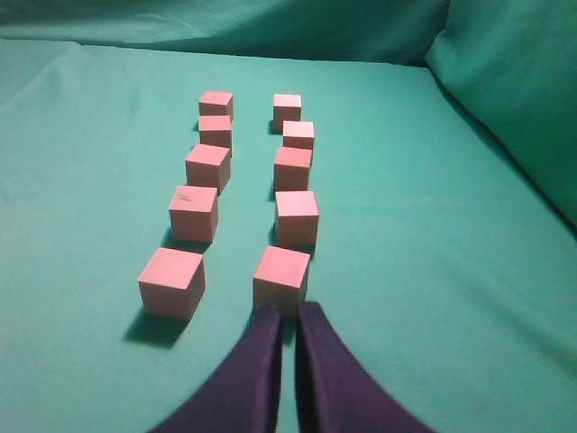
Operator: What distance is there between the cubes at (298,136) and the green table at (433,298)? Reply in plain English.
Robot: distance from the cubes at (298,136) to the green table at (433,298) is roughly 0.194 m
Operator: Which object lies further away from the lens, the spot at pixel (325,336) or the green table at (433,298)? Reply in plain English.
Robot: Comparing the spot at pixel (325,336) with the green table at (433,298), the object at greater depth is the green table at (433,298).
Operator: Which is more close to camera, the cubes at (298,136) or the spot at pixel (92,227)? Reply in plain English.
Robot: Between the cubes at (298,136) and the spot at pixel (92,227), the one more in the foreground is the spot at pixel (92,227).
